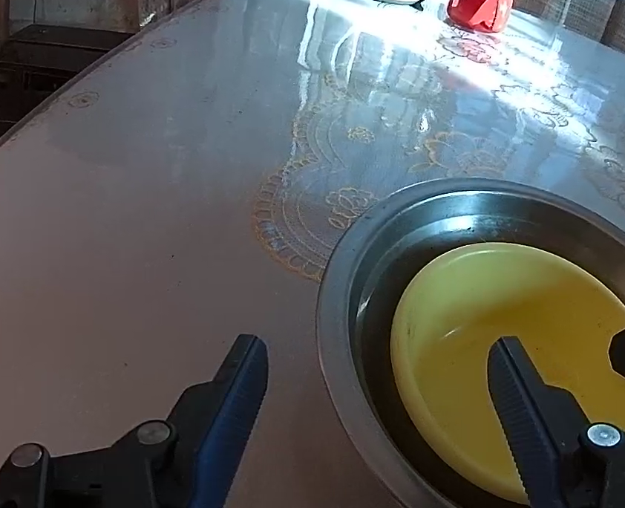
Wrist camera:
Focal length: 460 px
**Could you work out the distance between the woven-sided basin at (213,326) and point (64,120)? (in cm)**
This image doesn't seem to have a woven-sided basin in it.

